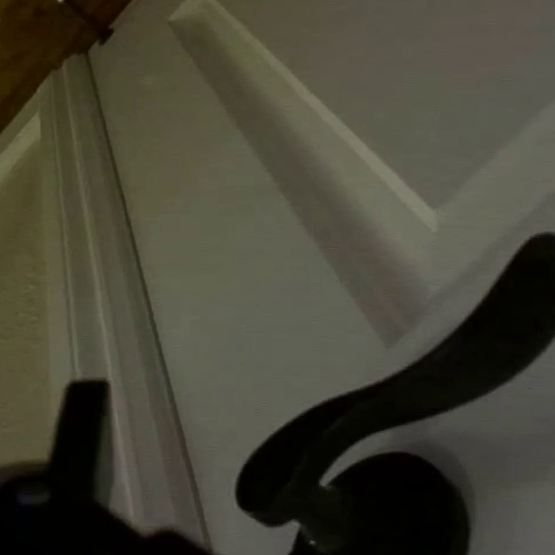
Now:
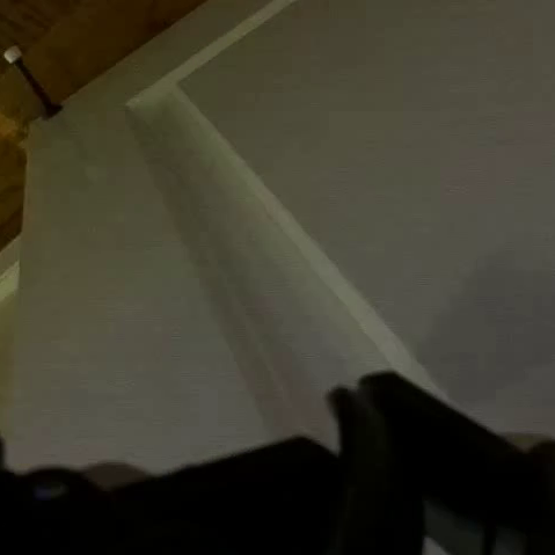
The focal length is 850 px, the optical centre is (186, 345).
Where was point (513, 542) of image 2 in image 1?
on the gripper
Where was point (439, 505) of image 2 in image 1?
on the gripper
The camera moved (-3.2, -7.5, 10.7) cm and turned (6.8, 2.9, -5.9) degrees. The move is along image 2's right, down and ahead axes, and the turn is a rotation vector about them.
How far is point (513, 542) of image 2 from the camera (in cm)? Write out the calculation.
Match in image 1: it moves with the camera, so can't triangulate
Depth by eye ≈ 10.2 cm
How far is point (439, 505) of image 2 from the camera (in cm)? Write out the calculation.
Match in image 1: it moves with the camera, so can't triangulate
Depth by eye ≈ 13.7 cm
